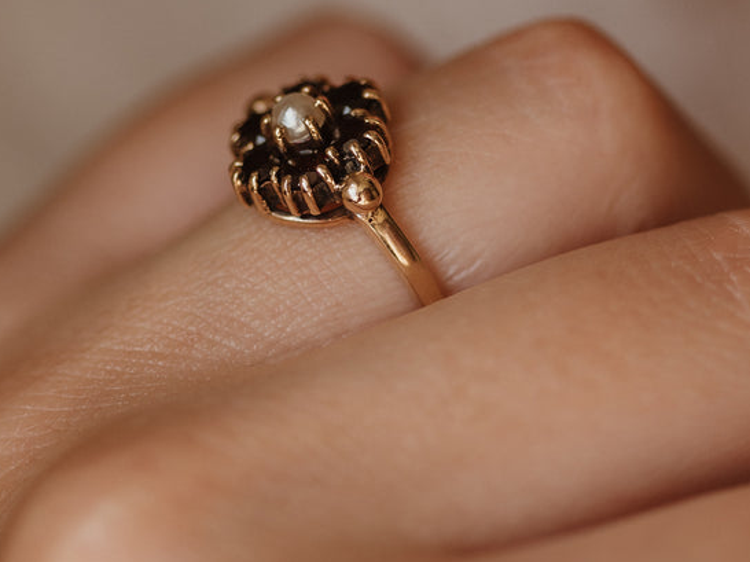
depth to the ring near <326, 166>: 12.2 centimeters
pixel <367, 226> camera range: 12.1 centimeters
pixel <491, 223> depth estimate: 12.1 centimeters
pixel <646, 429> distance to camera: 10.7 centimeters
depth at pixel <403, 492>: 10.5 centimeters
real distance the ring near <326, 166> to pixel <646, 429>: 2.7 centimeters
